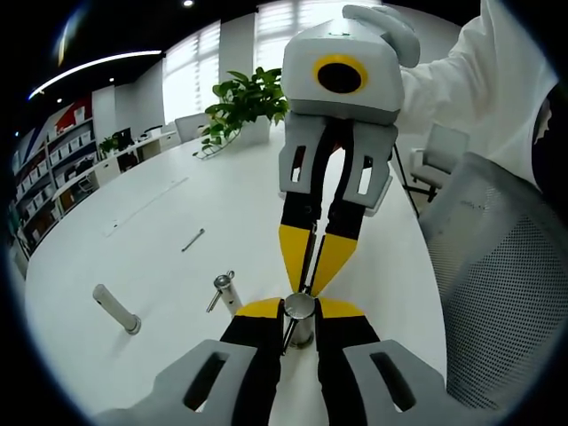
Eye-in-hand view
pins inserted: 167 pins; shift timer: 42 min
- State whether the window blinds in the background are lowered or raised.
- The blinds are lowered over the windows.
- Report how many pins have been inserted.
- 167 pins have been inserted.
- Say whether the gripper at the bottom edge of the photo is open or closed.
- The gripper is closed around a metal part.
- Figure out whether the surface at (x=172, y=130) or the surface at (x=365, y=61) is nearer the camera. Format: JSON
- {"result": "surface at (x=365, y=61)"}
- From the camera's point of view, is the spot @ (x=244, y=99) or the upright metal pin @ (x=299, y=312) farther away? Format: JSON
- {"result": "spot @ (x=244, y=99)"}
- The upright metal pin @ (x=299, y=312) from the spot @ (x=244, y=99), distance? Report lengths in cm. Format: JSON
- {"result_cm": 77.4}
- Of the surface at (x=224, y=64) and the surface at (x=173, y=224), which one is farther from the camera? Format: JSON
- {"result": "surface at (x=224, y=64)"}
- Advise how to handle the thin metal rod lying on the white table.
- Pinch it gently near its middle with the fingertips, since it is thin and could roll away.
